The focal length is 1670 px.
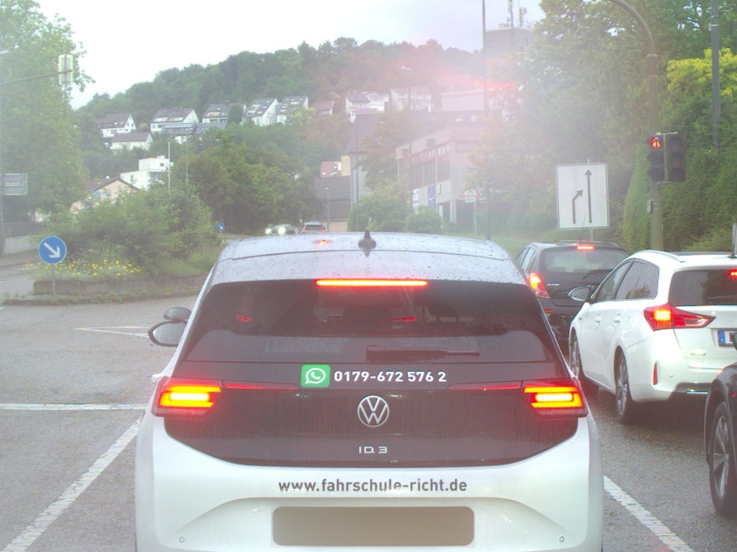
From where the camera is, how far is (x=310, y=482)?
5709 mm

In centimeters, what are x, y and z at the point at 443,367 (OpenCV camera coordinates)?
(26, 32, 582)

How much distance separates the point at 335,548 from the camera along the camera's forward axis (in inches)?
223

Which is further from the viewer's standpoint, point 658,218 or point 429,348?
point 658,218

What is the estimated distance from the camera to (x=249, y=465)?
5.75 m

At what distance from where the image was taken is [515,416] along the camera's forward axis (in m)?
5.86

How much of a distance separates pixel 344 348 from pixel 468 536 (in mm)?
772

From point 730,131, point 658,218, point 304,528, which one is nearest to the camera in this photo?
point 304,528

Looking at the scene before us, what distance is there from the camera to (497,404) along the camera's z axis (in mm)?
5852

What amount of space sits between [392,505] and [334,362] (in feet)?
1.73

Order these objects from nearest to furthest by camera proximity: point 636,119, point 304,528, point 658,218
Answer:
point 304,528 < point 658,218 < point 636,119

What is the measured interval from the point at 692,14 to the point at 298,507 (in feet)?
178

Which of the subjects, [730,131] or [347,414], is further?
[730,131]

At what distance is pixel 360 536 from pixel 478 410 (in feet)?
1.99

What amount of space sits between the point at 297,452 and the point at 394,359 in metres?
0.46

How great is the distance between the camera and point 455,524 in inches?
226

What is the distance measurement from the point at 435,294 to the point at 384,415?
49 centimetres

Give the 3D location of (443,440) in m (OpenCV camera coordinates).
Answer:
(0.26, 0.57, 5.81)

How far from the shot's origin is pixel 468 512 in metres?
5.75

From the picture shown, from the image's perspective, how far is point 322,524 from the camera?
224 inches

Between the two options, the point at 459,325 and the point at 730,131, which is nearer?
the point at 459,325

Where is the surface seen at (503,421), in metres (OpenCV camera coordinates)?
(0.47, 0.50, 5.76)

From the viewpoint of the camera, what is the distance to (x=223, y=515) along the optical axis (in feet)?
18.8
